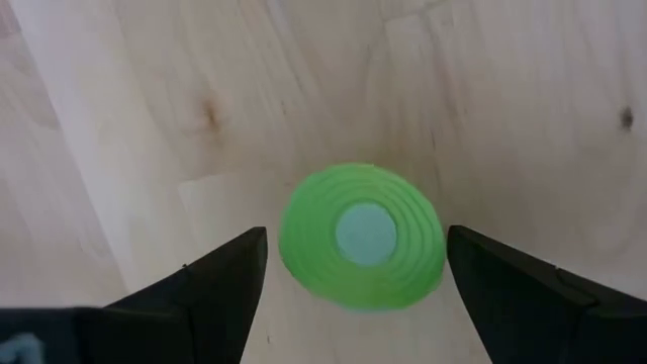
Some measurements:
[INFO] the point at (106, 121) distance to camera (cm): 13.5
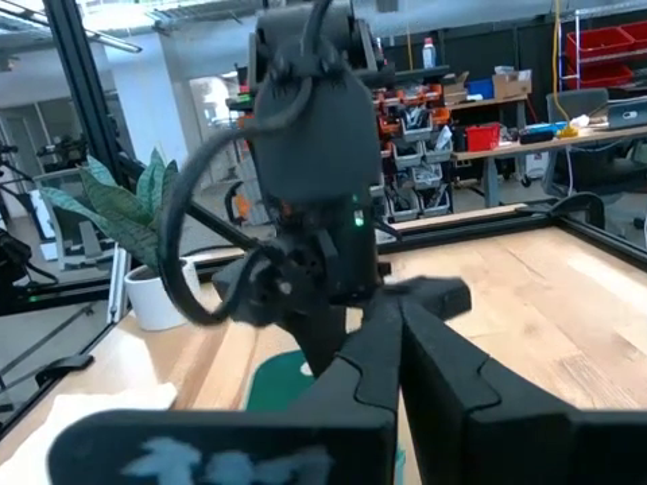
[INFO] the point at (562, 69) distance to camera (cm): 355.2
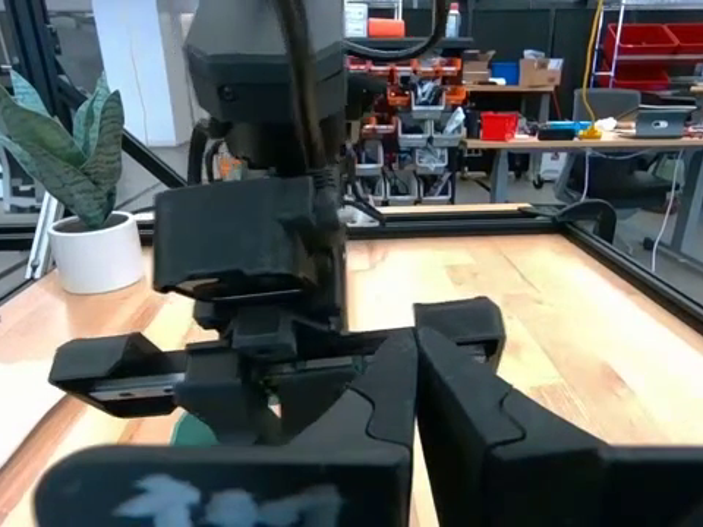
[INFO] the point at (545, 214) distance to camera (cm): 70.8
